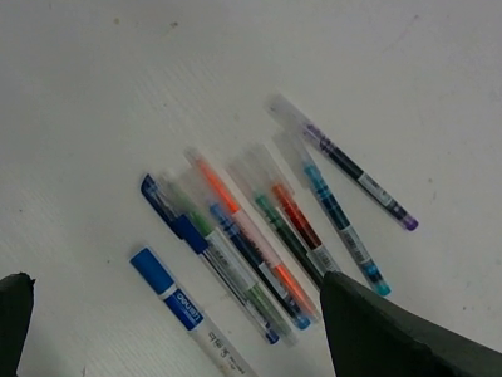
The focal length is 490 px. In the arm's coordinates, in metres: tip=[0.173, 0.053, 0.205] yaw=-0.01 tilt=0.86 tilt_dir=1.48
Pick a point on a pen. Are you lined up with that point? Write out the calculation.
Pen: at (221, 267)
Where the gripper would land, going straight down: (166, 248)
Error right in the picture ≈ 0.039 m
Error up in the picture ≈ -0.013 m
Picture right, in the arm's axes = (cos(yaw), sin(yaw)) = (cos(-0.01), sin(-0.01)) = (1.000, -0.010)
Picture up, in the arm's axes = (-sin(yaw), cos(yaw)) = (0.010, 1.000)
Move = error right · picture right + error up · picture up = 0.039 · (1.000, -0.010) + (-0.013) · (0.010, 1.000) = (0.039, -0.013) m
New position = tip + move = (0.173, 0.053) + (0.039, -0.013) = (0.212, 0.040) m
Distance to move = √(0.039² + (-0.013)²) = 0.041 m
Lined up (within 0.02 m)? 0.041 ≥ 0.02, so no
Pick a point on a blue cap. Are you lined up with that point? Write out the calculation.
Blue cap: at (152, 270)
Where the gripper would land, going straight down: (166, 248)
Error right in the picture ≈ -0.009 m
Error up in the picture ≈ -0.014 m
Picture right, in the arm's axes = (cos(yaw), sin(yaw)) = (cos(-0.01), sin(-0.01)) = (1.000, -0.010)
Picture up, in the arm's axes = (-sin(yaw), cos(yaw)) = (0.010, 1.000)
Move = error right · picture right + error up · picture up = -0.009 · (1.000, -0.010) + (-0.014) · (0.010, 1.000) = (-0.009, -0.014) m
New position = tip + move = (0.173, 0.053) + (-0.009, -0.014) = (0.164, 0.039) m
Distance to move = √((-0.009)² + (-0.014)²) = 0.017 m
Lined up (within 0.02 m)? 0.017 < 0.02, so yes
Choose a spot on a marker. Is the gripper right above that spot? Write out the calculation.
Marker: at (207, 336)
Where the gripper would land, going straight down: (166, 248)
Error right in the picture ≈ 0.030 m
Error up in the picture ≈ -0.062 m
Picture right, in the arm's axes = (cos(yaw), sin(yaw)) = (cos(-0.01), sin(-0.01)) = (1.000, -0.010)
Picture up, in the arm's axes = (-sin(yaw), cos(yaw)) = (0.010, 1.000)
Move = error right · picture right + error up · picture up = 0.030 · (1.000, -0.010) + (-0.062) · (0.010, 1.000) = (0.029, -0.062) m
New position = tip + move = (0.173, 0.053) + (0.029, -0.062) = (0.202, -0.009) m
Distance to move = √(0.029² + (-0.062)²) = 0.068 m
Lined up (within 0.02 m)? 0.068 ≥ 0.02, so no
